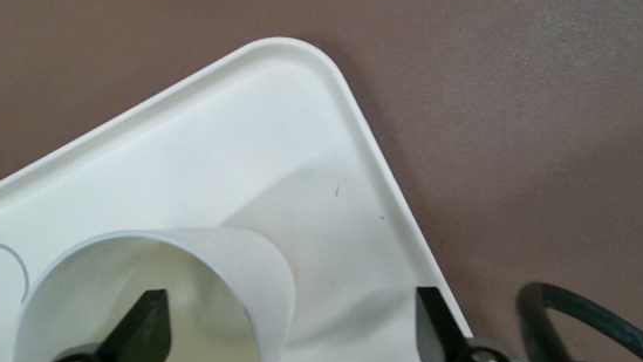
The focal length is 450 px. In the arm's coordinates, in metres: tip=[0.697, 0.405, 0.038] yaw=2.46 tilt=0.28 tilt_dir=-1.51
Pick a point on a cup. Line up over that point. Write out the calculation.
Cup: at (226, 278)
Going straight down, the gripper lands at: (291, 298)
Offset right in the picture: about -0.008 m
Offset up in the picture: about 0.016 m
Picture right, in the arm's axes = (cos(yaw), sin(yaw)) = (cos(2.46), sin(2.46)) = (-0.777, 0.630)
Picture up, in the arm's axes = (-sin(yaw), cos(yaw)) = (-0.630, -0.777)
Move = offset right * picture right + offset up * picture up = -0.008 * (-0.777, 0.630) + 0.016 * (-0.630, -0.777) = (-0.004, -0.017) m
New position = tip + move = (0.697, 0.405) + (-0.004, -0.017) = (0.693, 0.388) m
Distance to move = sqrt((-0.004)^2 + (-0.017)^2) = 0.017 m
Lined up before moving (within 0.02 m)? 0.017 < 0.02, so yes
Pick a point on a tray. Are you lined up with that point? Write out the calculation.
Tray: at (260, 143)
Going straight down, the gripper lands at: (291, 298)
Offset right in the picture: about -0.023 m
Offset up in the picture: about 0.059 m
Picture right, in the arm's axes = (cos(yaw), sin(yaw)) = (cos(2.46), sin(2.46)) = (-0.777, 0.630)
Picture up, in the arm's axes = (-sin(yaw), cos(yaw)) = (-0.630, -0.777)
Move = offset right * picture right + offset up * picture up = -0.023 * (-0.777, 0.630) + 0.059 * (-0.630, -0.777) = (-0.019, -0.060) m
New position = tip + move = (0.697, 0.405) + (-0.019, -0.060) = (0.678, 0.345) m
Distance to move = sqrt((-0.019)^2 + (-0.060)^2) = 0.063 m
Lined up (within 0.02 m)? 0.063 >= 0.02, so no
